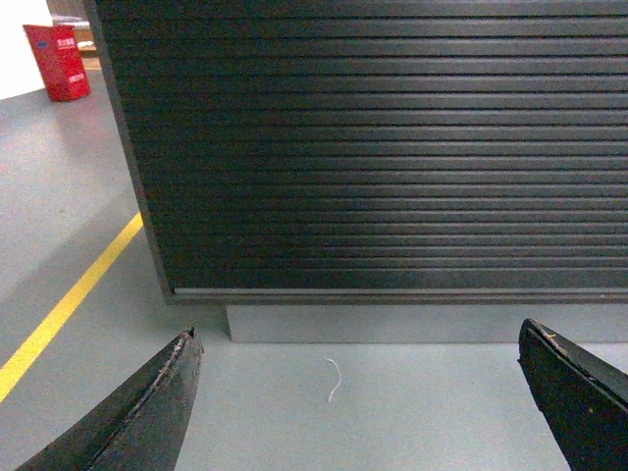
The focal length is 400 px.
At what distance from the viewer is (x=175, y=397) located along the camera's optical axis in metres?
0.085

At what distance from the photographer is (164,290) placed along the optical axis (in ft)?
2.358

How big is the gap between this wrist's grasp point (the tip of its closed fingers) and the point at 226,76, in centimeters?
51.6

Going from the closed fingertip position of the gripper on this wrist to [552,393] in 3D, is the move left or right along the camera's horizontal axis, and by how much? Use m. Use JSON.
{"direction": "right", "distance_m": 0.043}

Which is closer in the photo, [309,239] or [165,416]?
[165,416]

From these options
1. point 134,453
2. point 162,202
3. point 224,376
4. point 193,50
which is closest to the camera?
point 134,453

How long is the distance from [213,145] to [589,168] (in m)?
0.569

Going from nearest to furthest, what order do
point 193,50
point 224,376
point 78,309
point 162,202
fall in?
point 193,50 < point 162,202 < point 224,376 < point 78,309

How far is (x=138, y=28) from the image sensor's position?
506mm

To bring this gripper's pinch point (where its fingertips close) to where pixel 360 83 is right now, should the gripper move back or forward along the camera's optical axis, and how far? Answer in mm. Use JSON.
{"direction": "forward", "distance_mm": 432}

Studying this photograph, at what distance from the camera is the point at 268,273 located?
692 mm

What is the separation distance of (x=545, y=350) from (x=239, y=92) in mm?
534

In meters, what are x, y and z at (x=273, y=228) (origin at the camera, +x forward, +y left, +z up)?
(0.646, 0.080, 0.025)

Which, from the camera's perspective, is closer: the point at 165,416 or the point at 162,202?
the point at 165,416

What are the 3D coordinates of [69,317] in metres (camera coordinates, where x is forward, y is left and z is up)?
(0.914, 0.591, -0.174)

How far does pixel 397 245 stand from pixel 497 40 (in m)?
0.325

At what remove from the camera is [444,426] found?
678mm

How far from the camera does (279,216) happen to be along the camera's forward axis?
0.635m

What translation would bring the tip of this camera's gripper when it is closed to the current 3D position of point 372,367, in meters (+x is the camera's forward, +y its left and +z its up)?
(0.686, -0.092, -0.227)

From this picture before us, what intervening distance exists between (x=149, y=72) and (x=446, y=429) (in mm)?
729

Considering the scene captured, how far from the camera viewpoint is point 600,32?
19.85 inches

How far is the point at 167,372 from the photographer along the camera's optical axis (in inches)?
3.24

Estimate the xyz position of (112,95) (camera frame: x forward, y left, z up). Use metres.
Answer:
(0.546, 0.292, 0.207)

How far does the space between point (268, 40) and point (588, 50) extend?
0.422m

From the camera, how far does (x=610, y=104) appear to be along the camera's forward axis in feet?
1.801

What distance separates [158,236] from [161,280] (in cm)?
9.0

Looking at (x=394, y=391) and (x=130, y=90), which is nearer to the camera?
(x=130, y=90)
